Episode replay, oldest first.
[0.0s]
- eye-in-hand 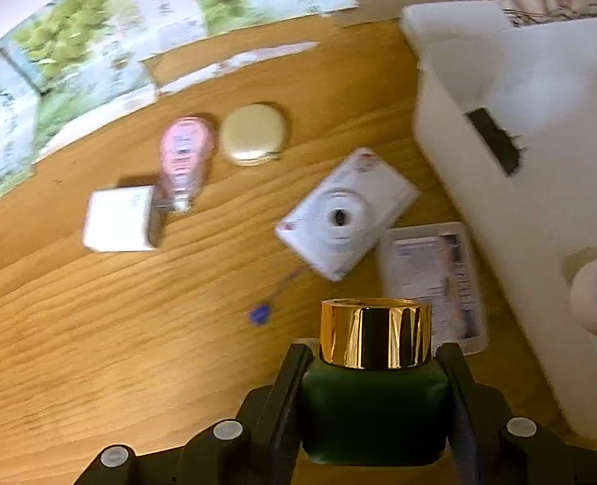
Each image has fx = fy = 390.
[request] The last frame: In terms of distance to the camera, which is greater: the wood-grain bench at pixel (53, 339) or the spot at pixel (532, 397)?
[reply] wood-grain bench at pixel (53, 339)
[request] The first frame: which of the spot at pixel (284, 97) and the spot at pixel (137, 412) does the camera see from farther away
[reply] spot at pixel (284, 97)
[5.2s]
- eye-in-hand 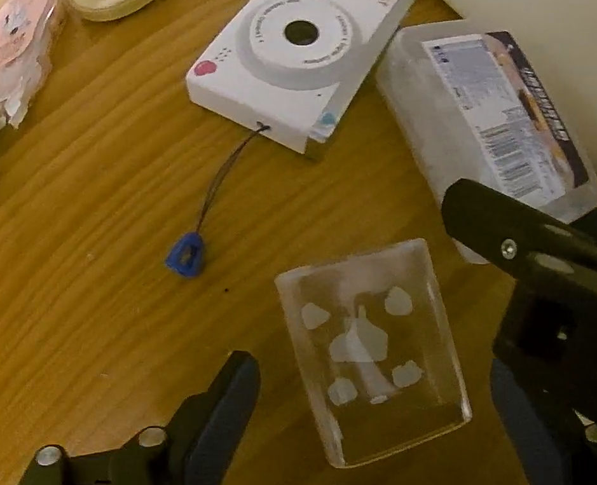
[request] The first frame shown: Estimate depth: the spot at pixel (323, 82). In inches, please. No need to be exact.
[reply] 13
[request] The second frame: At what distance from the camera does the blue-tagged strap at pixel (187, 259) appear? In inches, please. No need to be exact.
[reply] 5
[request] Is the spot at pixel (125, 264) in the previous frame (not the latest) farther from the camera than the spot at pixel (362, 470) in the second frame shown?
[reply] yes
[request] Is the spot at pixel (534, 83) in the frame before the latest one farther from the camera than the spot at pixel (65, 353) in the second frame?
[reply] yes
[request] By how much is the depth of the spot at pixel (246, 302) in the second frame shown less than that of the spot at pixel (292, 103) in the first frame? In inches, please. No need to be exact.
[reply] 7
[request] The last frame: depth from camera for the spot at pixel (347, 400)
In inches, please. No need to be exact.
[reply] 5
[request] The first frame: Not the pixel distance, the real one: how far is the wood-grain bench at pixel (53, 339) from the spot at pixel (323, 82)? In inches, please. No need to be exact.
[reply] 13
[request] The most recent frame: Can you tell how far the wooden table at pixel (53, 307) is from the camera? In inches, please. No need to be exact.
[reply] 5
